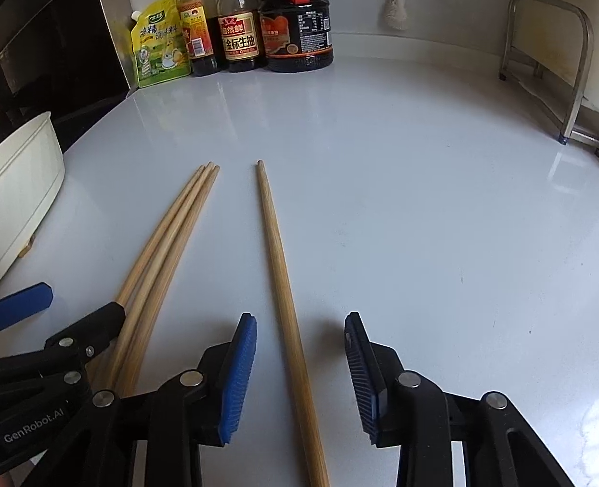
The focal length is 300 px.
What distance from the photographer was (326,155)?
21.6 cm

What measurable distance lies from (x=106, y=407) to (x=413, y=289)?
136 millimetres

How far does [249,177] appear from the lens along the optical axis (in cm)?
20.8

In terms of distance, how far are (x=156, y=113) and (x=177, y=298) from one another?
0.305 m

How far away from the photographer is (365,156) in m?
0.212

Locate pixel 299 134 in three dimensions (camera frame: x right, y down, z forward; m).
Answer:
(0.000, -0.093, 0.242)

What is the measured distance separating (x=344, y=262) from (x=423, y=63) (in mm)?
412

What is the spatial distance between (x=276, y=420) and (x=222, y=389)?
4.6cm

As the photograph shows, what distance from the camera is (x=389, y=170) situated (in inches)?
7.83

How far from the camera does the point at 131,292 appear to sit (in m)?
0.151

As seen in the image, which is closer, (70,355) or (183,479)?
(183,479)

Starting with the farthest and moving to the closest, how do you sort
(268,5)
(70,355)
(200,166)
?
(268,5), (200,166), (70,355)

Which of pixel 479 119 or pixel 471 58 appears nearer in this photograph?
pixel 479 119

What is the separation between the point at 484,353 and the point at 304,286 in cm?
9.5

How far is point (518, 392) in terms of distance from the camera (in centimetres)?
9.5

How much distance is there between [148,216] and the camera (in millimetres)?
196

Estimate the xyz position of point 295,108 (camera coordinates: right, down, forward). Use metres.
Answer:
(-0.004, -0.136, 0.278)

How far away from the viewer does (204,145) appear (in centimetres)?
25.0

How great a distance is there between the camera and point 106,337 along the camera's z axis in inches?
4.50

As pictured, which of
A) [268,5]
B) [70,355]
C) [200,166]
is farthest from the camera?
[268,5]

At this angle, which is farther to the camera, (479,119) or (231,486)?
(479,119)

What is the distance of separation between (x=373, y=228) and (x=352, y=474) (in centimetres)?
12.7

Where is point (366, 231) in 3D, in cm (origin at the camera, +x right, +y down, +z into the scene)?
(3.8, -0.7, 16.4)
